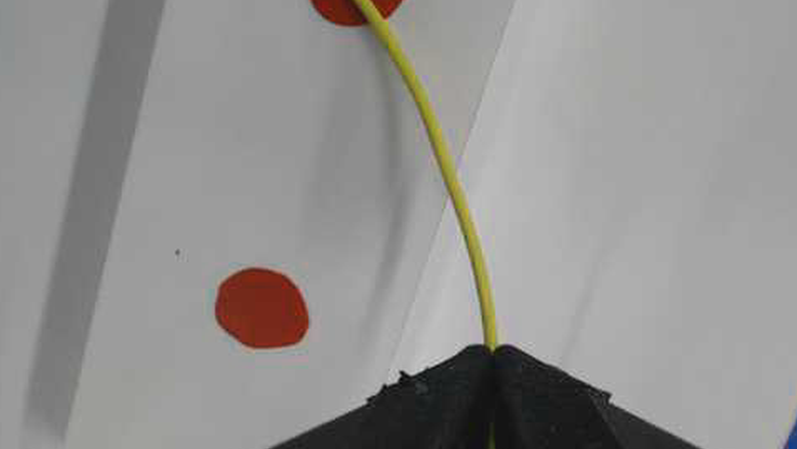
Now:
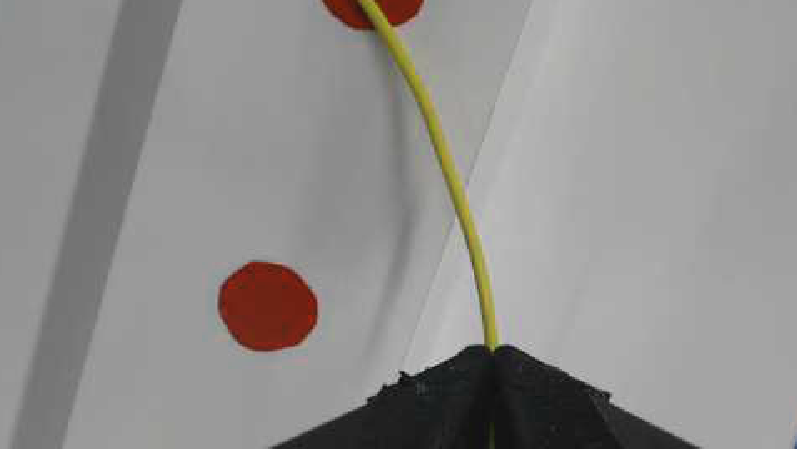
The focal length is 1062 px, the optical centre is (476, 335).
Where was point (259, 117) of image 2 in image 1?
out of view
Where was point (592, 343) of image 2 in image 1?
[689, 55]
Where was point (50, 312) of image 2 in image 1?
[113, 14]
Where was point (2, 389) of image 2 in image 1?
[62, 103]
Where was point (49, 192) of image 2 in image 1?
out of view
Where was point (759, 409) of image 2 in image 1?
out of view
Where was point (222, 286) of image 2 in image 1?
out of view
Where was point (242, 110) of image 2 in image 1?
out of view
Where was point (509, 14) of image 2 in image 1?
out of view
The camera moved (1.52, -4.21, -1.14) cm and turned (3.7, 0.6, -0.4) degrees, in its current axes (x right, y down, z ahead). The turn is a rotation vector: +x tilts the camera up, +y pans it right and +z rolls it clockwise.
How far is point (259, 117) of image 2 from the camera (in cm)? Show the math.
Same point in image 1: out of view, so can't triangulate
Depth by eye ~ 17.2 cm
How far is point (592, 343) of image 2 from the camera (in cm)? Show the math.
Same point in image 1: (689, 55)
Lens distortion: small
Corrected for the turn = (689, 55) rotated by (-3.7, -0.6, 0.4) degrees = (676, 129)
Disparity in y = 129 - 343 = -214 px
Pixels from centre = 129 - 335 = -206 px
Depth = (focal length * move down - pixels from centre * move ahead) / disparity = (1062 * (-4.21) - (-206) * (-1.14)) / (-214) = (-4471.02 - 234.84) / (-214) = -4705.86 / (-214) = 22.0 cm
